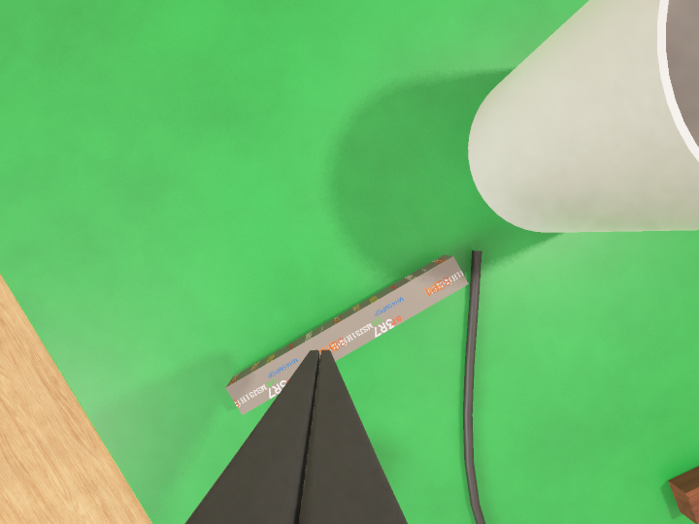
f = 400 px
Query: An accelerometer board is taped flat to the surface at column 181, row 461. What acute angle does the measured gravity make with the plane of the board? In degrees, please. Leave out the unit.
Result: 90
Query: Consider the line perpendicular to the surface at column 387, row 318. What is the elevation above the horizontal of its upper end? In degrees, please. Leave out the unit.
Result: 90
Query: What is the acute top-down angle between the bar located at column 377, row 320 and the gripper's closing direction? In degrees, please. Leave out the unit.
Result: 29
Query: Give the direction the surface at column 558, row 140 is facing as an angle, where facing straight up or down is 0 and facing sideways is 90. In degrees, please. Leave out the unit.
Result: 90
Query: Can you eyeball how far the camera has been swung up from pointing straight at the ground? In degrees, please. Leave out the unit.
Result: 5
